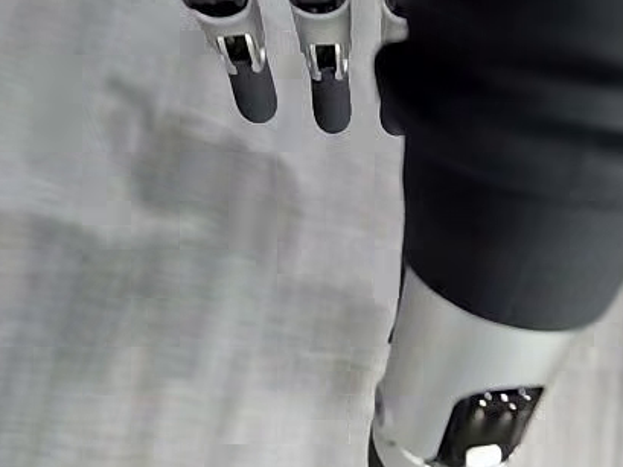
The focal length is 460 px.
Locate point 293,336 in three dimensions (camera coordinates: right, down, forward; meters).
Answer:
(-0.021, 0.130, 0.591)

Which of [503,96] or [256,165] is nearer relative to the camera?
[503,96]

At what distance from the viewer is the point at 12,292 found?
48.2cm

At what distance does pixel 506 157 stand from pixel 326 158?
22.67 inches

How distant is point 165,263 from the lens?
20.92 inches

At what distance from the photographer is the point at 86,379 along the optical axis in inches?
19.58

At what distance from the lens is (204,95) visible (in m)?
0.566

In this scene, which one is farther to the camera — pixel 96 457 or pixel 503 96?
pixel 96 457

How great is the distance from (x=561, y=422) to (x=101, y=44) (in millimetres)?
977

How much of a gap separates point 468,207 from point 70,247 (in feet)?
1.663

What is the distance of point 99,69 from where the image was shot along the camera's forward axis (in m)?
0.528

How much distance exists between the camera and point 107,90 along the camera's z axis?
52.9cm

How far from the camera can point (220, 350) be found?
1.808 ft

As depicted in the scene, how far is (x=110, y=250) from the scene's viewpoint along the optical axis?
0.513m

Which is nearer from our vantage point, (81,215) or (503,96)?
(503,96)

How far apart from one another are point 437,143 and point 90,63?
1.789ft

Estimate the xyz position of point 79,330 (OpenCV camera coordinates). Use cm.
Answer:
(-22.3, 9.6, 49.8)

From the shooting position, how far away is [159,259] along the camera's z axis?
0.529 meters

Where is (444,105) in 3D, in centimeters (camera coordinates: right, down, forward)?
(1.8, -1.7, 6.0)

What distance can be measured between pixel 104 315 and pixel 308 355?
23.5 cm

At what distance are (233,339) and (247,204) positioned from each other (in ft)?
0.528
